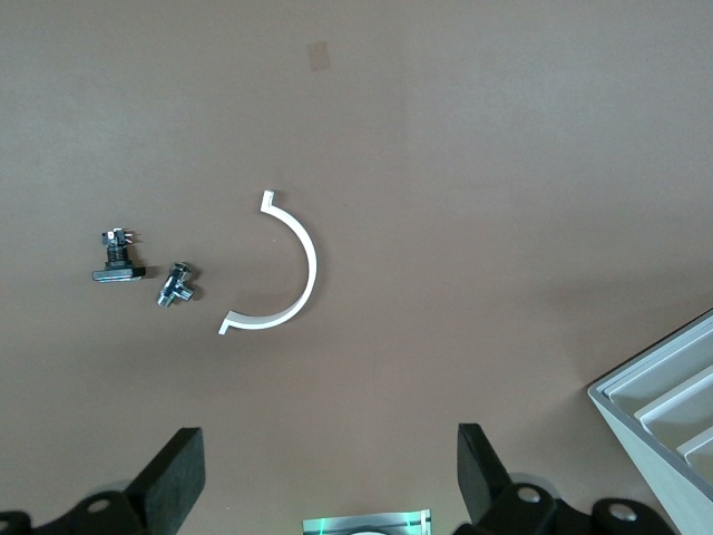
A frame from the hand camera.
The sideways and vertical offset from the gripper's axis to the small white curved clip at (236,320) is 0.150 m to the left and 0.034 m down.
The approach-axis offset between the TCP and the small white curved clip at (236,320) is 0.392 m.
